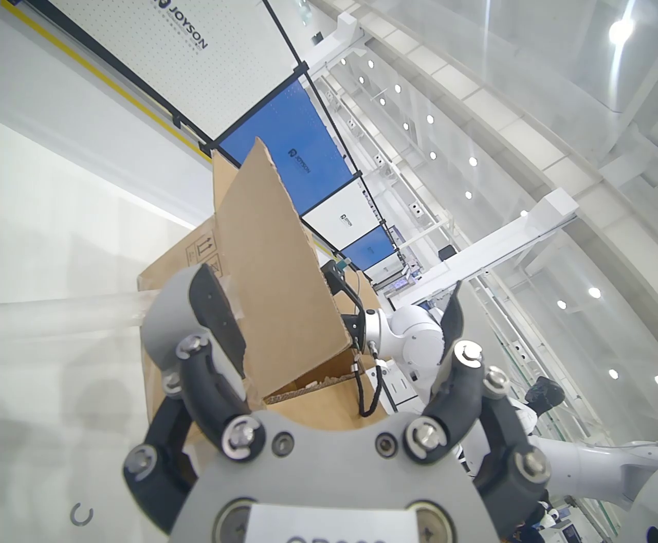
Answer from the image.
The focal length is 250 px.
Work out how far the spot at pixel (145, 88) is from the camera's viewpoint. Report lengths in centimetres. 167.2 centimetres
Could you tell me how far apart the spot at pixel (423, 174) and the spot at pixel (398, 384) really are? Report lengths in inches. 237.2 inches
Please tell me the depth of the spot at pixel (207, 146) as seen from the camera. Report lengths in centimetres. 216.8 centimetres
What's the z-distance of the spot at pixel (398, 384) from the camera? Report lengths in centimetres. 286.7 centimetres
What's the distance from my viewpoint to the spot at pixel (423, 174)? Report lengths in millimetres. 6907 millimetres
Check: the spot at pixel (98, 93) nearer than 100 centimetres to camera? no
